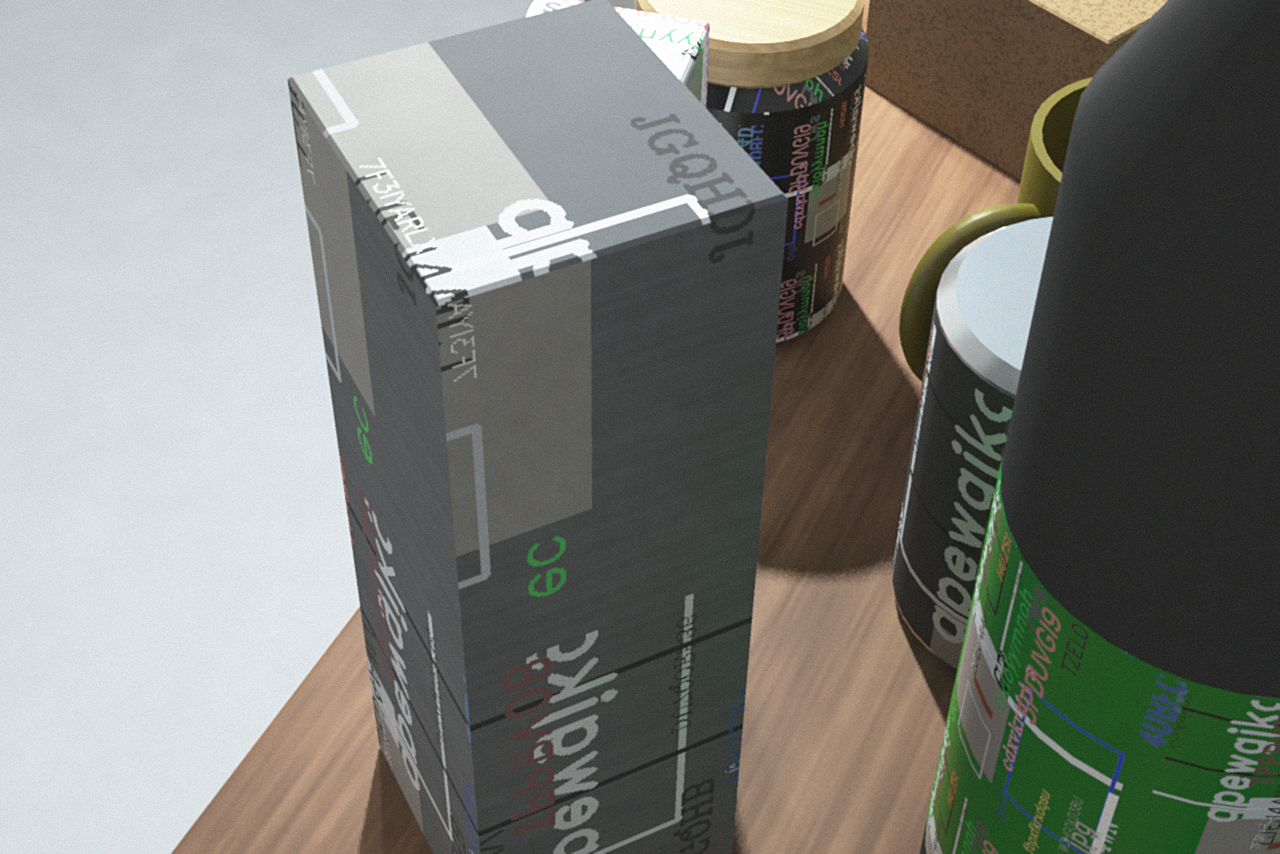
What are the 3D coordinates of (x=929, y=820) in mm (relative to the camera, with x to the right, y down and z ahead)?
(65, 88, 424)

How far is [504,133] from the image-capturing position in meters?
0.337

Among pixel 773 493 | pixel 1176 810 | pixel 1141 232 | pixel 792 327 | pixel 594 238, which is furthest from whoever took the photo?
pixel 792 327

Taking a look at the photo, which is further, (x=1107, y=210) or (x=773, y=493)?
(x=773, y=493)

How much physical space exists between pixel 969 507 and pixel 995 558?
120 mm

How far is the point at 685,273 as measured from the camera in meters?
0.326

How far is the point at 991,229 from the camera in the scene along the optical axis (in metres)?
0.518

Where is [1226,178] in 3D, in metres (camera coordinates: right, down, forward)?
(0.083, -0.035, 0.266)

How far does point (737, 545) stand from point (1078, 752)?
8.0 centimetres

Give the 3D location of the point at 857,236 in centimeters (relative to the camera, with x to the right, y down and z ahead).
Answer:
(7.5, -6.6, 65.0)

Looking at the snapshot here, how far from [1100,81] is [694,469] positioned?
109mm

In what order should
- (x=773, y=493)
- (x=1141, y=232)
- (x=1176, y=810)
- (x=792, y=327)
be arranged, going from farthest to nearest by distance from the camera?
1. (x=792, y=327)
2. (x=773, y=493)
3. (x=1176, y=810)
4. (x=1141, y=232)

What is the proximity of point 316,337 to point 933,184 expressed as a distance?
43.40 inches

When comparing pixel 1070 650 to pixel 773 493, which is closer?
pixel 1070 650

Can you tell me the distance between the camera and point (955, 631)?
501 millimetres

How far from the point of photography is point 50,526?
1531 mm

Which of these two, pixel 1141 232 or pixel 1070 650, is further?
pixel 1070 650

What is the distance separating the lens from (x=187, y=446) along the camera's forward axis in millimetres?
1599

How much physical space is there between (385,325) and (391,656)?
0.398ft

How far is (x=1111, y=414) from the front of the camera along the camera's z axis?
29.6 centimetres

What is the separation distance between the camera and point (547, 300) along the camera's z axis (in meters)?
0.315

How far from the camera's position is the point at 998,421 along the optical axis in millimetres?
446

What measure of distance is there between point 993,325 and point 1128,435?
0.515 feet
